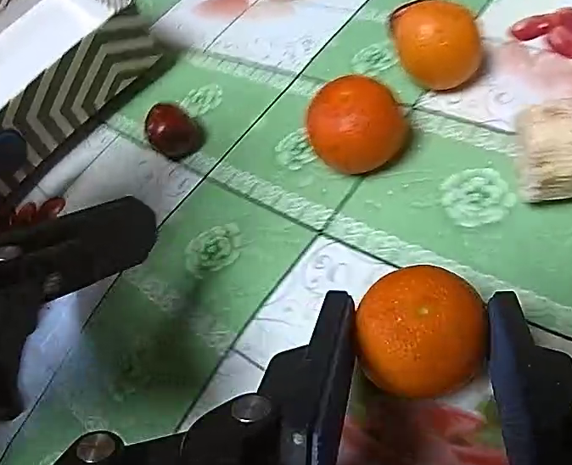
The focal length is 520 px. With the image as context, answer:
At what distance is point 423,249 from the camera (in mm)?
150

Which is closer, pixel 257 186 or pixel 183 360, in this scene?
pixel 183 360

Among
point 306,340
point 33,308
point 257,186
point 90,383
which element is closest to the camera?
point 33,308

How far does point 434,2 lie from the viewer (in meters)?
0.170

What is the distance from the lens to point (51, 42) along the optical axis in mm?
325

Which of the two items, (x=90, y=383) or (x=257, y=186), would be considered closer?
(x=90, y=383)

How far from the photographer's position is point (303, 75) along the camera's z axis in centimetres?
21.8

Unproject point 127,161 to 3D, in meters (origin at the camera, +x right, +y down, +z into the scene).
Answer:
(-0.072, -0.030, 0.226)

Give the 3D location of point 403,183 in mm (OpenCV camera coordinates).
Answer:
(38, -16, 166)

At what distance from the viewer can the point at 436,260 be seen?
14.6 centimetres

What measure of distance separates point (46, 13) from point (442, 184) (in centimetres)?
34.9

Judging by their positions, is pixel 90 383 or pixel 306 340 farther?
pixel 90 383

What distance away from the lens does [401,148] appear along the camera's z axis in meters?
0.175

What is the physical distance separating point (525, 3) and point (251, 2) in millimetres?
151

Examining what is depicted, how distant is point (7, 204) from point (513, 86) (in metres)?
0.244

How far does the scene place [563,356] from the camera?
3.47 inches

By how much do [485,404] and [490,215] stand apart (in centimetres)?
5.8

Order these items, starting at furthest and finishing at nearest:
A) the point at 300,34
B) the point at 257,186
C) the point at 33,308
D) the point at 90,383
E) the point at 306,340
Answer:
1. the point at 300,34
2. the point at 257,186
3. the point at 90,383
4. the point at 306,340
5. the point at 33,308

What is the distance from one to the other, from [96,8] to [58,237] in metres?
0.248

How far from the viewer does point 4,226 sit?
9.25 inches

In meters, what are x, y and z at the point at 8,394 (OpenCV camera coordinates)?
(-0.052, 0.030, 0.084)

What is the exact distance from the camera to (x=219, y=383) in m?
0.148

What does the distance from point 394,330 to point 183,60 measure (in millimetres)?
203
